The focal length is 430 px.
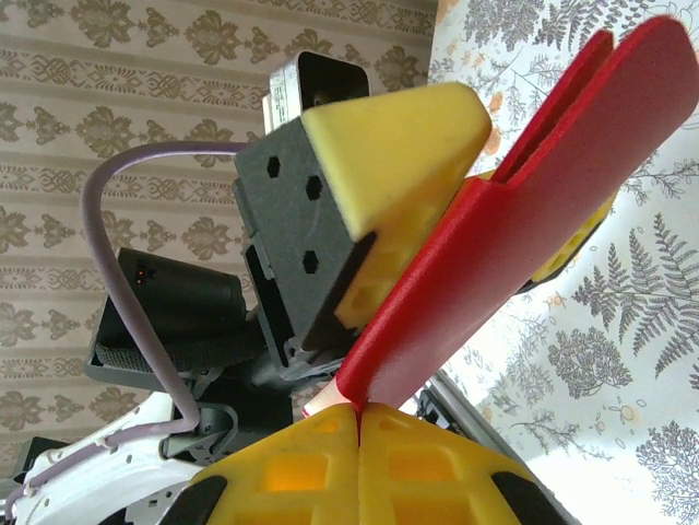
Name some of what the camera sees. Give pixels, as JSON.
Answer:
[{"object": "card holder", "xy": [513, 209]}]

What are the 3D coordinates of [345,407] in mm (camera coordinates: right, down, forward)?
(-1, 29, 86)

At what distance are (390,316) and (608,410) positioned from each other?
0.949ft

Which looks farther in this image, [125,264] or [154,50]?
[154,50]

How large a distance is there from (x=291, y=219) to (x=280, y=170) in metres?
0.013

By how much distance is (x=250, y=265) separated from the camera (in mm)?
134

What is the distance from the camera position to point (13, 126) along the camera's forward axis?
55.0cm

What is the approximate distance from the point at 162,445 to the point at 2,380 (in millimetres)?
550

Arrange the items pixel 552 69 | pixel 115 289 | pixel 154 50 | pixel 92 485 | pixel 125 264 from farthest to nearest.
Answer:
pixel 154 50 > pixel 552 69 > pixel 92 485 > pixel 125 264 > pixel 115 289

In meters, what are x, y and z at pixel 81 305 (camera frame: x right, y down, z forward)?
(-0.405, 0.065, 0.630)

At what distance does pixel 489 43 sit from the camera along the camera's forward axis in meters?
0.449

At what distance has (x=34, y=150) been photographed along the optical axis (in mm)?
564

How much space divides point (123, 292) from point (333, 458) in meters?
0.128

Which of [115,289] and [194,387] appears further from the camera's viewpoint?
[194,387]

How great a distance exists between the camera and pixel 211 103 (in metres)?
0.603

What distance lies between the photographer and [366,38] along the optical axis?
63.3cm

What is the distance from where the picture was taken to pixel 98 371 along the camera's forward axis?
0.631 feet

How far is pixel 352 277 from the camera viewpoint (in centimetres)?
9.6
